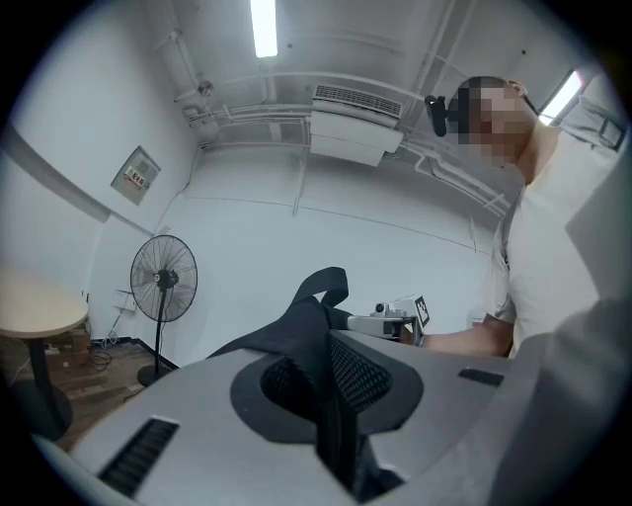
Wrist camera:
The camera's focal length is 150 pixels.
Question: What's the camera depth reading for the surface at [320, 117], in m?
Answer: About 1.17 metres from the camera.

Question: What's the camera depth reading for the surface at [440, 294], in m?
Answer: About 1.38 metres from the camera.

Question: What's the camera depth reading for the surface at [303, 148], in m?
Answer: About 1.82 metres from the camera.

